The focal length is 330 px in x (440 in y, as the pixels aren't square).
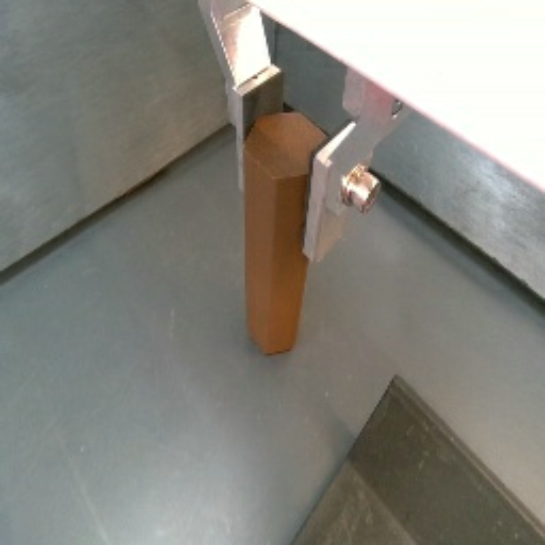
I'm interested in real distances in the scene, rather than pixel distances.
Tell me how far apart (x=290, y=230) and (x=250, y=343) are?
0.262 feet

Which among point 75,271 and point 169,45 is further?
point 169,45

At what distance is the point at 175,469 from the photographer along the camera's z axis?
0.168 m

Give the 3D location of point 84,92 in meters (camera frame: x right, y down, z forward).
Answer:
(-0.129, -0.097, 0.233)

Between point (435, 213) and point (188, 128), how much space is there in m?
0.199

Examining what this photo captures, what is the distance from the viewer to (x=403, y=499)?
0.151m

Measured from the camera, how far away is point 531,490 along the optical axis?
167 millimetres

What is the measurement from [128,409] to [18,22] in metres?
0.199

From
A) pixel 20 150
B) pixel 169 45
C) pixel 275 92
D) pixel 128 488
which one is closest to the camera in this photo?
pixel 275 92

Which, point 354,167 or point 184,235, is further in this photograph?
point 184,235

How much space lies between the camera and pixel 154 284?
22.1 centimetres

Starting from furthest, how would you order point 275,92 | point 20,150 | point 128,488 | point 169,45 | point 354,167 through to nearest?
1. point 169,45
2. point 20,150
3. point 128,488
4. point 275,92
5. point 354,167

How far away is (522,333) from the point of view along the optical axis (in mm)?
210

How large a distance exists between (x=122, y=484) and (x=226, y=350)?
7.4cm

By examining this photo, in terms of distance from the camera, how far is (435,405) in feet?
0.612

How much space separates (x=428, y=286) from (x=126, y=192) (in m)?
0.227

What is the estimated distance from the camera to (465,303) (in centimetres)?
22.0

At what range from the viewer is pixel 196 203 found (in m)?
0.258

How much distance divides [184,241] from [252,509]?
0.140 meters

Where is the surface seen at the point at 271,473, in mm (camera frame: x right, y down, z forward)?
(3, 75, 168)

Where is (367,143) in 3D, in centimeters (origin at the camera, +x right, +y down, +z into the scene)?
(3.2, -3.1, 10.4)

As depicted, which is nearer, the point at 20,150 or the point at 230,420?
the point at 230,420

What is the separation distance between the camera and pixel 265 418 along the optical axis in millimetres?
181
